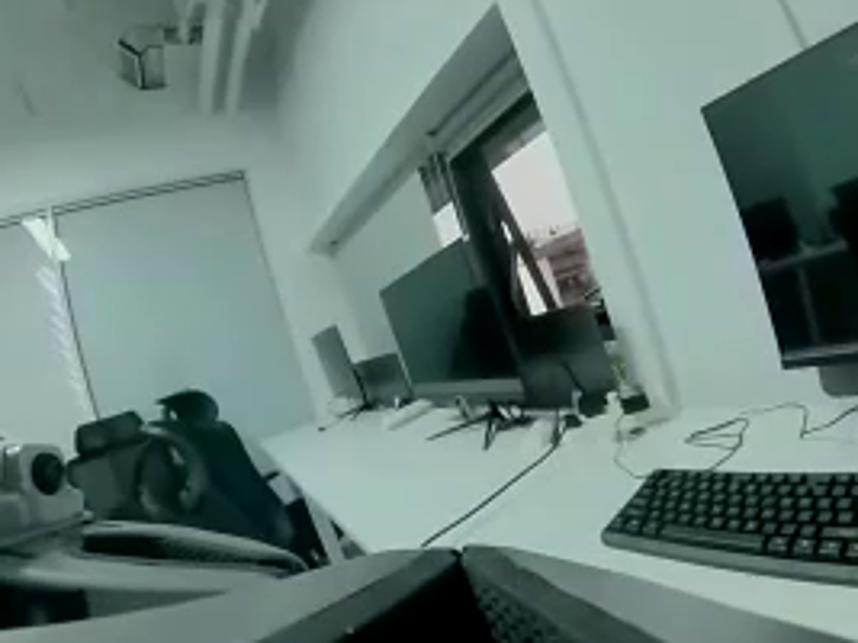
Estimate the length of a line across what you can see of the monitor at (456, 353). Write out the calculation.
Actual span ≈ 37.3 cm
Endpoints: (420, 265), (477, 401)
Apparent span = √((477 - 420)² + (401 - 265)²) = 147 px
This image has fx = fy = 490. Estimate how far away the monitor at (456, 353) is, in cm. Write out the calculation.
Distance = focal length × actual span / apparent span = 490 × 37.3 / 147 = 124.3 cm
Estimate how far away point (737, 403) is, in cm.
84.6
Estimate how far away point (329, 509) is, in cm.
103.6
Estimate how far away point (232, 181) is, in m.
2.873
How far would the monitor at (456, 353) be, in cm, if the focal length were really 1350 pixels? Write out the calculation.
Distance = focal length × actual span / apparent span = 1350 × 37.3 / 147 = 342.6 cm
